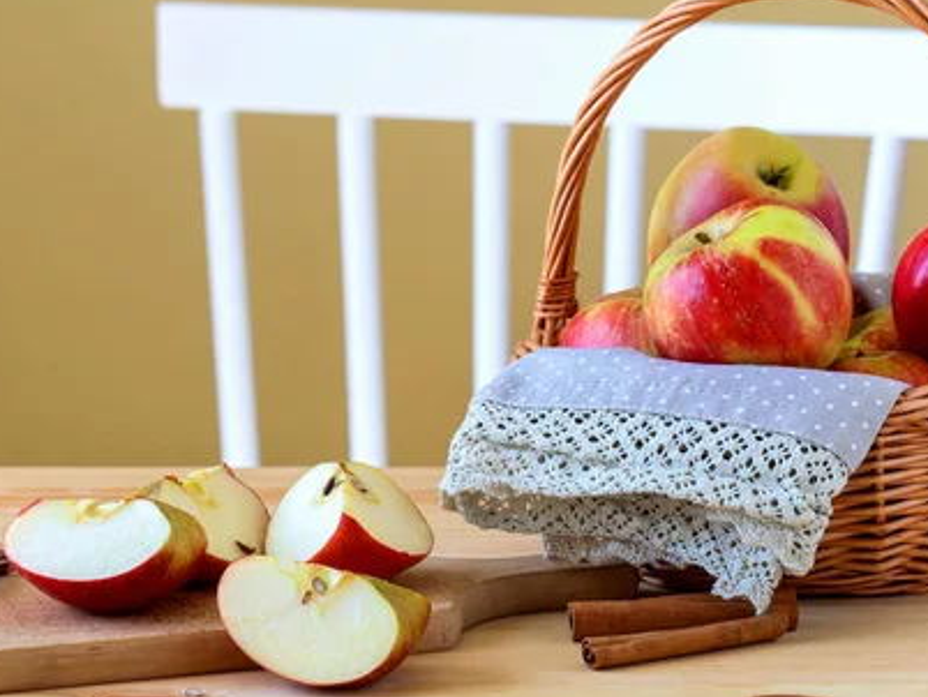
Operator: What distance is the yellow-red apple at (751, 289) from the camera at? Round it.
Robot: Depth: 1.01 metres.
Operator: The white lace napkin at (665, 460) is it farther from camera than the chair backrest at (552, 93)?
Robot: no
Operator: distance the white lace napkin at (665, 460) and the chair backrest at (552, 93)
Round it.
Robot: Just about 0.47 metres.
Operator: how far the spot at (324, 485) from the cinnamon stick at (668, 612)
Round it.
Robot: Around 0.13 metres, point to point.
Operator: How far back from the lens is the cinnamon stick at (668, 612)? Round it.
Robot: It's about 0.99 metres away.
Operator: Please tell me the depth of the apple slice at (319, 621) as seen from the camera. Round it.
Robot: Depth: 0.93 metres.
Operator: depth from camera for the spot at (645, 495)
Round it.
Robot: Estimated at 1.02 metres.
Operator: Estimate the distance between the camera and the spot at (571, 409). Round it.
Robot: Depth: 1.02 metres.
